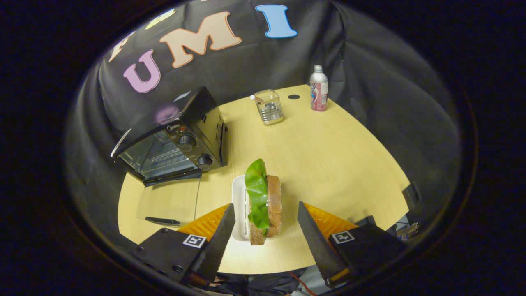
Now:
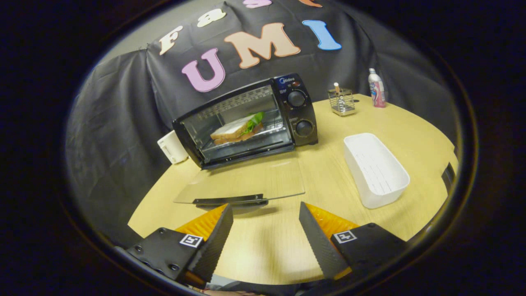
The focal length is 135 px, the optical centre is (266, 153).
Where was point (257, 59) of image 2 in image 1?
[190, 56]
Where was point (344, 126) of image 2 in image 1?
[259, 142]
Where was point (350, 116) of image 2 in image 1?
[277, 124]
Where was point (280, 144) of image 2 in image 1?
[192, 170]
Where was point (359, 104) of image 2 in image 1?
[297, 103]
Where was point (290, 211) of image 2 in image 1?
hidden
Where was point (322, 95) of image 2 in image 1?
[260, 88]
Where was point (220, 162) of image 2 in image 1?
[155, 181]
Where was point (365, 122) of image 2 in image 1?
[285, 136]
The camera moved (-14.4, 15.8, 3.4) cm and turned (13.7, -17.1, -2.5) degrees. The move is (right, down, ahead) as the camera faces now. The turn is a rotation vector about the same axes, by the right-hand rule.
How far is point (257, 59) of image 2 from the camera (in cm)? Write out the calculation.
Match in image 1: (190, 56)
Lens distortion: too large to triangulate
Depth by eye ≈ 58.7 cm
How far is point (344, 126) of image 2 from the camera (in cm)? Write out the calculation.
Match in image 1: (259, 142)
Lens distortion: too large to triangulate
Depth by eye ≈ 36.3 cm
